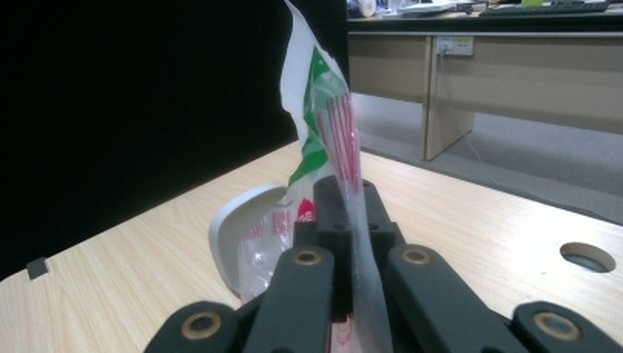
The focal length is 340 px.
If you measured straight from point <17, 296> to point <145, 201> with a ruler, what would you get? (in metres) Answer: around 0.706 metres
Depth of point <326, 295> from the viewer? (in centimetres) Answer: around 6.0 centimetres
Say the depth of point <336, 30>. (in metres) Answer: around 1.493 metres
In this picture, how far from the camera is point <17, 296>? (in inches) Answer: around 16.7 inches
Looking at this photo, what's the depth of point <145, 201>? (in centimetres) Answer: around 110.6 centimetres
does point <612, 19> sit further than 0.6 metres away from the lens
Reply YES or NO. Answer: YES
